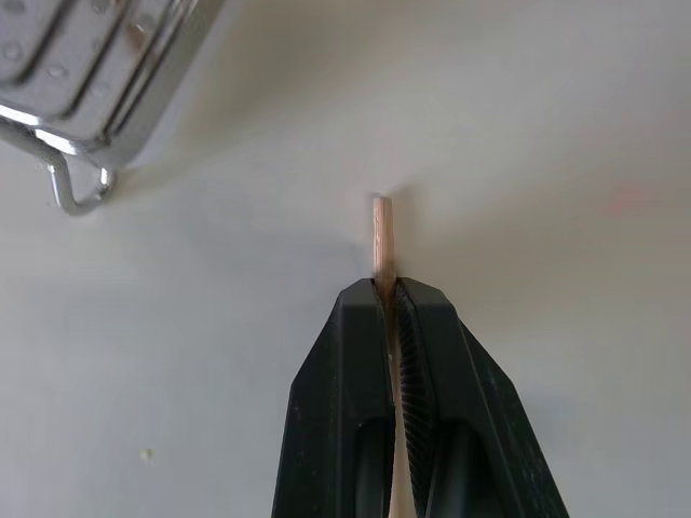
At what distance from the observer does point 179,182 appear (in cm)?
10.8

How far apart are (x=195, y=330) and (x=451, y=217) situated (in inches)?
2.80

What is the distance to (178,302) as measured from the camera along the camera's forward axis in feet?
0.350

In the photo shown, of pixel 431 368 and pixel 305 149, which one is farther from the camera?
pixel 305 149

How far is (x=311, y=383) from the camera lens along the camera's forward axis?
66 millimetres

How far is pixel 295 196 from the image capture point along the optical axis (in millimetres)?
109

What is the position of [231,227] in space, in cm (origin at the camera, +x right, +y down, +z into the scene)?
(-2.9, -0.8, 10.8)

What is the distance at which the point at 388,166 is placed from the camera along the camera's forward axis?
111 millimetres

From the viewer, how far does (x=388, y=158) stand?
0.111 m

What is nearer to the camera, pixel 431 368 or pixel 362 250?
pixel 431 368

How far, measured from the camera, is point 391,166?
111mm

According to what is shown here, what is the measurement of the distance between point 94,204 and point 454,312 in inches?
3.61

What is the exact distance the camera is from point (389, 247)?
0.351 ft

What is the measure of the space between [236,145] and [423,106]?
51mm

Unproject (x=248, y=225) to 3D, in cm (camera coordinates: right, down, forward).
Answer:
(-2.4, -0.9, 10.8)

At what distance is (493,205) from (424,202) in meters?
0.019

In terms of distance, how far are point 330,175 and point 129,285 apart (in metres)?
0.058

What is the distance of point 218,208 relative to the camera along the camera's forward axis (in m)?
0.108

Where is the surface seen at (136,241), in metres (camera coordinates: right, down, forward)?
(-0.053, -0.005, 0.107)

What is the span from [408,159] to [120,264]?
0.079 m

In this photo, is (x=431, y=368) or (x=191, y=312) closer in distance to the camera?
(x=431, y=368)
